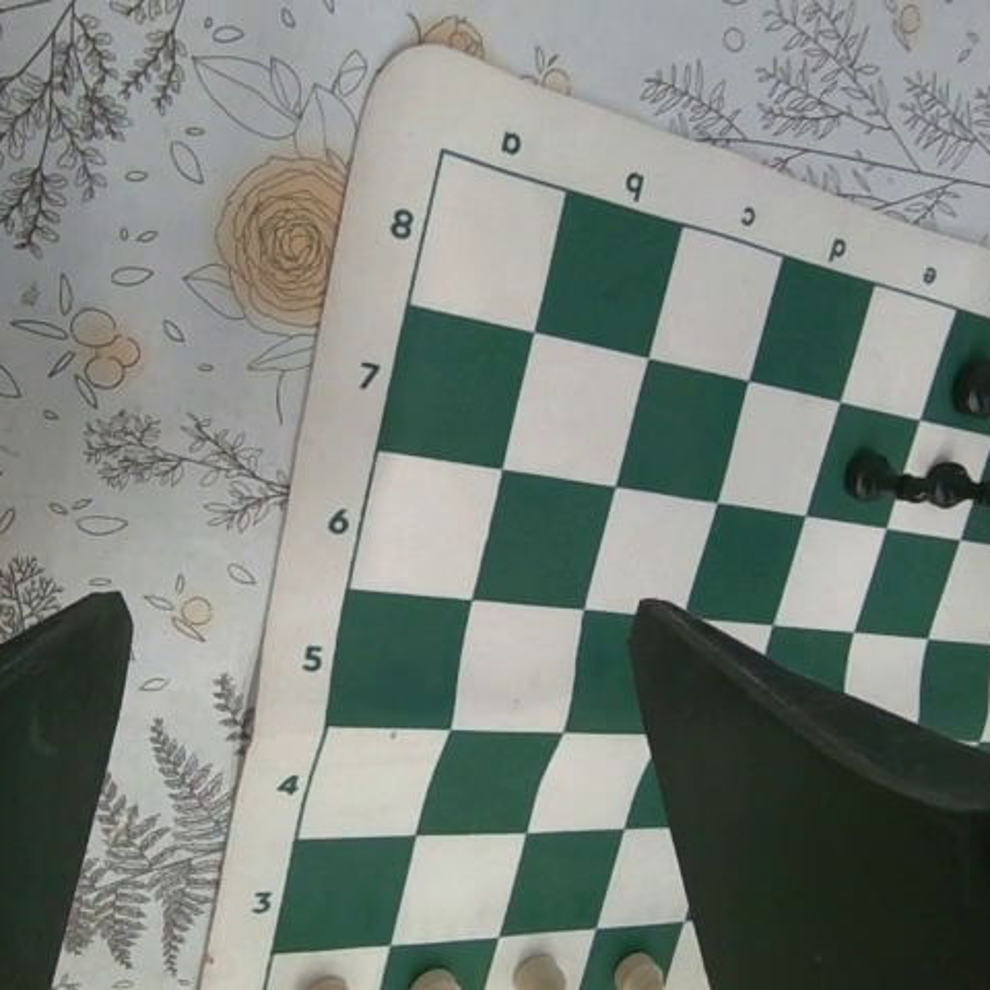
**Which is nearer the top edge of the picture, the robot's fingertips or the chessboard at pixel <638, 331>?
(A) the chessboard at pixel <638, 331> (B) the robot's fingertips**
A

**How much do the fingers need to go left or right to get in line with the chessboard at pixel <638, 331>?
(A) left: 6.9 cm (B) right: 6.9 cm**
B

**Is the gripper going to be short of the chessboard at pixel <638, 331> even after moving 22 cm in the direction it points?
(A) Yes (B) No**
B

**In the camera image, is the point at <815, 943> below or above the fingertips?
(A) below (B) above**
A

